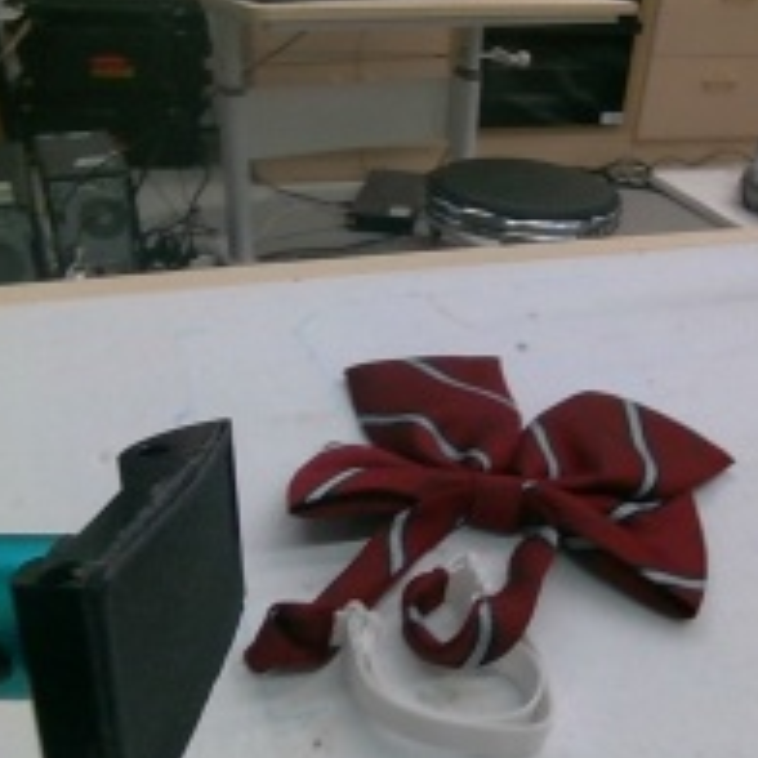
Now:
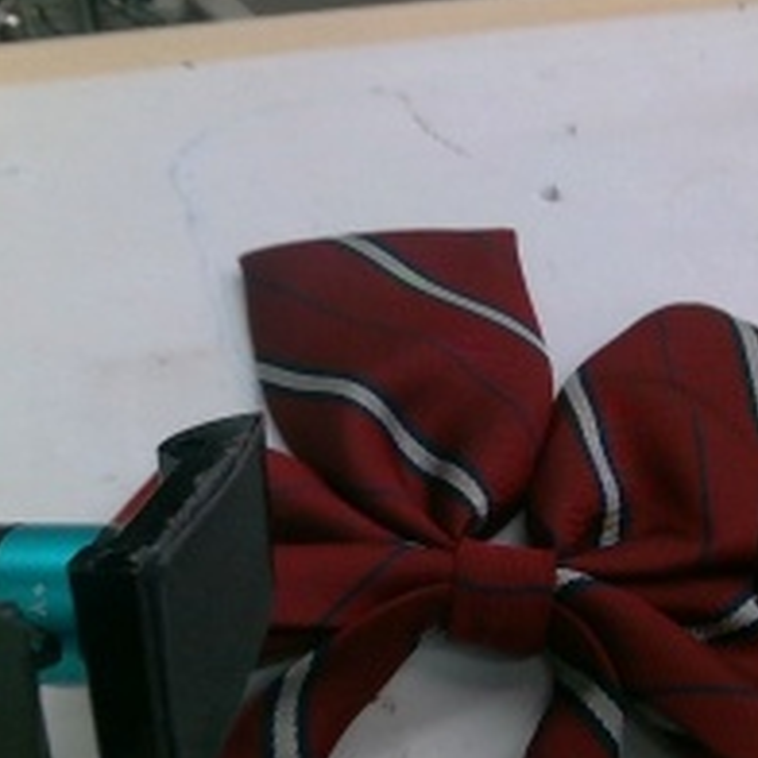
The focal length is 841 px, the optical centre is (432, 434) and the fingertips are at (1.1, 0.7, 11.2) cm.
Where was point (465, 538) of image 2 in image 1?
[478, 472]
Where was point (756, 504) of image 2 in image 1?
[627, 466]
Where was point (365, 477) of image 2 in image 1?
[424, 452]
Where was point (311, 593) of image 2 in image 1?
[402, 485]
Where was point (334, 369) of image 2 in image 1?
[405, 412]
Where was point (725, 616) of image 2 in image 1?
[613, 510]
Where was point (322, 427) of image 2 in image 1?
[400, 435]
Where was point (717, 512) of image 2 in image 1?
[607, 467]
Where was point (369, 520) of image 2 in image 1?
[427, 466]
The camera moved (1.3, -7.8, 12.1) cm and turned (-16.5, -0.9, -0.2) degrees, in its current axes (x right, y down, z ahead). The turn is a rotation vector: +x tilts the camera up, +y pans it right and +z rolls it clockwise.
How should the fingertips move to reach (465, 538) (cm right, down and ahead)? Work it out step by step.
In image 1: (478, 472)
Lens distortion: small
Corrected for the turn = (478, 472) rotated by (16.5, 0.9, 0.2) degrees = (493, 226)
Shift in y = 226 - 538 = -312 px
Pixels from centre = 226 - 434 = -208 px
Depth = (focal length × move down - pixels from centre × move ahead) / shift = (841 × (-7.8) - (-208) × 12.1) / (-312) = (-6559.8 - (-2516.8)) / (-312) = -4043 / (-312) = 13.0 cm
Right of the camera = (x - centre x) × depth / focal length = (465 - 432) × 13.0 / 841 = 0.5 cm
Down from the camera = (y - centre y) × depth / focal length = (538 - 434) × 13.0 / 841 = 1.6 cm
Offset = (right, down, depth) - fingertips = (0.5, 1.6, 13.0) - (1.1, 0.7, 11.2) = (-0.6, 0.9, 1.8) cm
Between the fingers? maybe
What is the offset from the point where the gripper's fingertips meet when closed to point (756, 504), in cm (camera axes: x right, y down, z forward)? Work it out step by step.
In image 1: (627, 466)
Lens distortion: small
Corrected for the turn = (627, 466) rotated by (16.5, 0.9, 0.2) degrees = (648, 220)
Shift in y = 220 - 504 = -284 px
Pixels from centre = 220 - 434 = -214 px
Depth = (focal length × move down - pixels from centre × move ahead) / shift = (841 × (-7.8) - (-214) × 12.1) / (-284) = (-6559.8 - (-2589.4)) / (-284) = -3970.4 / (-284) = 14.0 cm
Right of the camera = (x - centre x) × depth / focal length = (756 - 432) × 14.0 / 841 = 5.4 cm
Down from the camera = (y - centre y) × depth / focal length = (504 - 434) × 14.0 / 841 = 1.2 cm
Offset = (right, down, depth) - fingertips = (5.4, 1.2, 14.0) - (1.1, 0.7, 11.2) = (4.3, 0.5, 2.8) cm
Between the fingers? no
